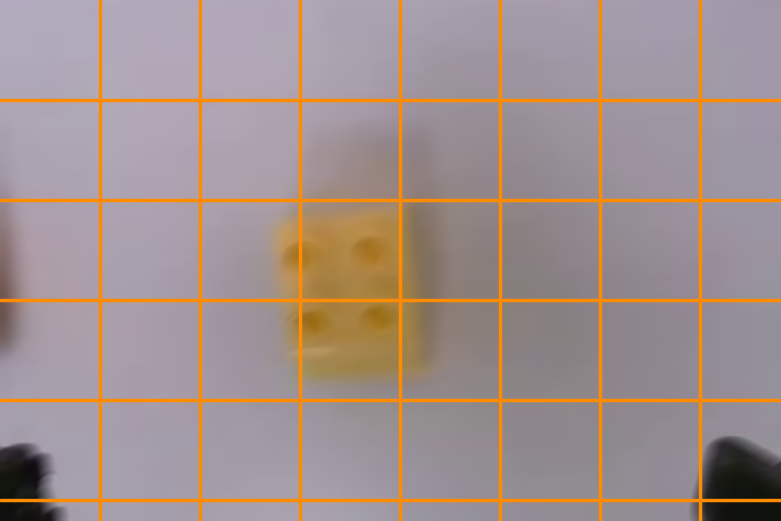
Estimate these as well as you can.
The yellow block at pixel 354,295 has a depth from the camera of sixteen centimetres.
